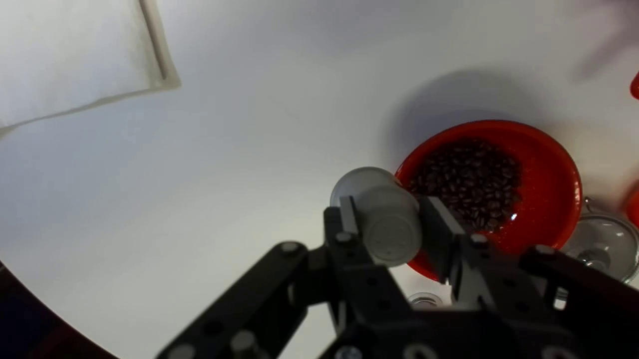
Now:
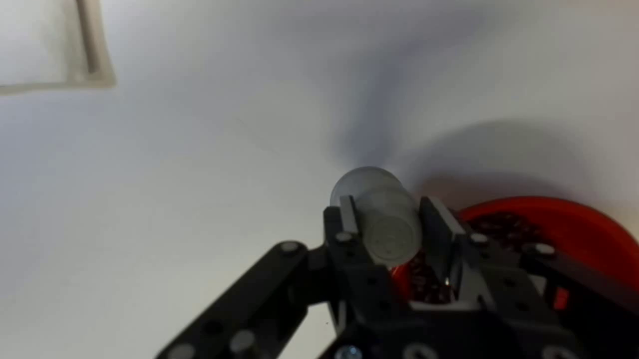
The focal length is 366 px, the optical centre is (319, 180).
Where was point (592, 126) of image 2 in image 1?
[529, 64]
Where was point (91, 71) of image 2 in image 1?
[163, 77]
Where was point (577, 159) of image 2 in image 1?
[523, 90]
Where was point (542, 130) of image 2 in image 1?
[492, 72]
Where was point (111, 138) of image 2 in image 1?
[182, 123]
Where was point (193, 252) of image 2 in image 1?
[249, 199]
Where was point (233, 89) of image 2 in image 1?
[262, 76]
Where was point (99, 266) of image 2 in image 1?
[184, 218]
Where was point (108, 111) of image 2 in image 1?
[178, 104]
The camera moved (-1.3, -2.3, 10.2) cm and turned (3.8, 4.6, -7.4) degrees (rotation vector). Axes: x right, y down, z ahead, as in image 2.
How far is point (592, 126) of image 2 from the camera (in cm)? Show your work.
Same point in image 1: (529, 64)
Lens distortion: small
Without the rotation = (529, 64) rotated by (-3.8, -4.6, 7.4) degrees = (499, 119)
Disparity in x = 499 - 592 = -93 px
Pixels from centre = 499 - 319 = 180 px
Depth = (focal length * move right - pixels from centre * move ahead) / disparity = (366 * (-1.3) - 180 * 10.2) / (-93) = (-475.8 - 1836) / (-93) = -2311.8 / (-93) = 24.9 cm
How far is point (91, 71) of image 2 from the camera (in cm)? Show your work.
Same point in image 1: (163, 77)
Lens distortion: small
Without the rotation = (163, 77) rotated by (-3.8, -4.6, 7.4) degrees = (144, 78)
Disparity in x = 144 - 91 = 53 px
Pixels from centre = 144 - 319 = -175 px
Depth = (focal length * move right - pixels from centre * move ahead) / disparity = (366 * (-1.3) - (-175) * 10.2) / 53 = (-475.8 - (-1785)) / 53 = 1309.2 / 53 = 24.7 cm
